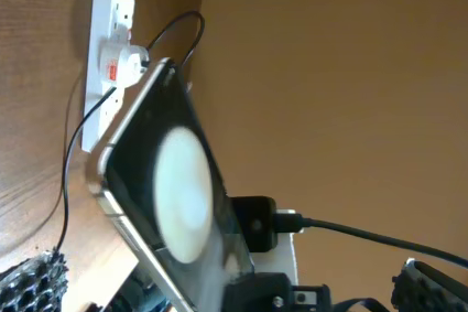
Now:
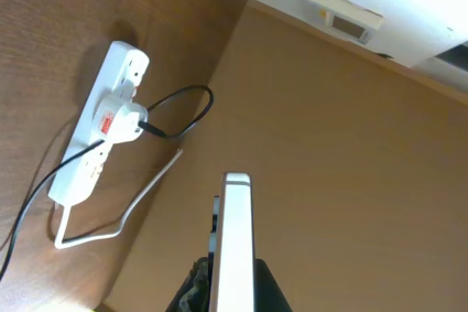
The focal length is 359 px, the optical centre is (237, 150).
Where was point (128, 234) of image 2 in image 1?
hidden
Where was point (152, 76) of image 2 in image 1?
[142, 14]
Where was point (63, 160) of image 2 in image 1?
[84, 114]
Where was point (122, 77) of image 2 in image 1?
[114, 23]
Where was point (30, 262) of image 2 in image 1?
[85, 210]
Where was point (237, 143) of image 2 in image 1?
[242, 63]
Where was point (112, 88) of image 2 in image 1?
[108, 36]
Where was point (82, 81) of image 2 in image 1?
[78, 36]
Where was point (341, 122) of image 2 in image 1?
[340, 16]
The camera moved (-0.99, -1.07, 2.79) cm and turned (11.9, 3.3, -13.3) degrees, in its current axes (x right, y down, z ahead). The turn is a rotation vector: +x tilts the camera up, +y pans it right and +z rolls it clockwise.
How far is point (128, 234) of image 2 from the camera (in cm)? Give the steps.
Match in image 1: hidden, so can't triangulate
Depth ~ 78.9 cm
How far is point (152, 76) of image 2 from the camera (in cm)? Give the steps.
Match in image 1: (142, 14)
Lens distortion: small
Without the rotation = (142, 14) rotated by (-11.9, -3.3, 13.3) degrees = (150, 73)
Shift in y = 73 - 76 = -3 px, too small to triangulate
Depth ~ 53.0 cm
